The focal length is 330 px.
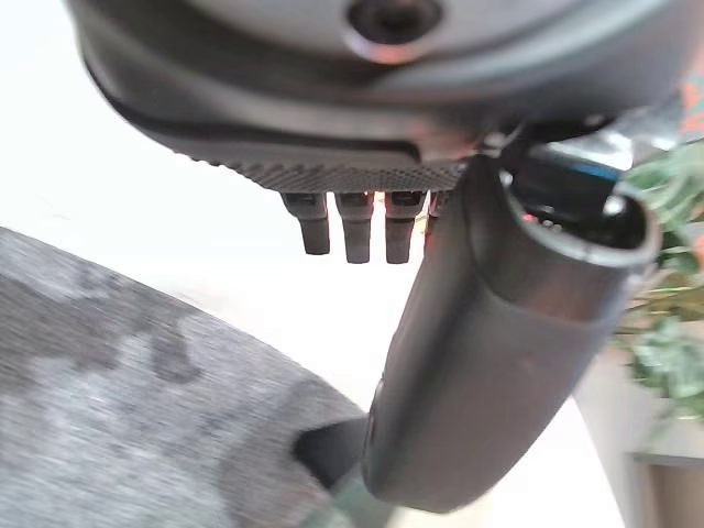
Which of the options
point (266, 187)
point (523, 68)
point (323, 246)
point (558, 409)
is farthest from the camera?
point (323, 246)

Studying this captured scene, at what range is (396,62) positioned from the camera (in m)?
0.043

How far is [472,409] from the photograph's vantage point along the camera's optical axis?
2.60 inches

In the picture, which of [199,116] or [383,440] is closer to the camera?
[199,116]

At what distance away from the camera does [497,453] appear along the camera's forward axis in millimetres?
73

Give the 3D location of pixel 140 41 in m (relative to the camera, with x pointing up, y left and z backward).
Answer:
(0.031, 0.030, -0.043)

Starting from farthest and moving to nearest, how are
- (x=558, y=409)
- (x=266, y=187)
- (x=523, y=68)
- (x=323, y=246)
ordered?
(x=323, y=246)
(x=266, y=187)
(x=558, y=409)
(x=523, y=68)

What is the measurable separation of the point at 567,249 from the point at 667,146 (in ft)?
0.075

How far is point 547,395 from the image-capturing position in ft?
0.202

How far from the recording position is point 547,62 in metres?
0.041

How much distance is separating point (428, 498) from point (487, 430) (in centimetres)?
3.4

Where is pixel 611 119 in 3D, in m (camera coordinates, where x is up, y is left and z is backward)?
(0.023, -0.034, -0.048)

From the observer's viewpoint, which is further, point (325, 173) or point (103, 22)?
point (325, 173)

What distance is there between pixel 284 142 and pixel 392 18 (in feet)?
0.081

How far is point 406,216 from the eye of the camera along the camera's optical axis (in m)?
0.157

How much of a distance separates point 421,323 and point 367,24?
47 millimetres

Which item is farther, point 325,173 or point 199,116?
point 325,173

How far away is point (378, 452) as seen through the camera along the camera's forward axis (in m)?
0.085

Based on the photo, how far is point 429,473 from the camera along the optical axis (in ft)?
0.264

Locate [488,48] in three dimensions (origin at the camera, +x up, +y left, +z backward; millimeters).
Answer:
(28, -15, -41)

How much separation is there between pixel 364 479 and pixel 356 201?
0.107 meters

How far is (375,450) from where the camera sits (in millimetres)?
87

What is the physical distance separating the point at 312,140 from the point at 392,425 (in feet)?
0.206
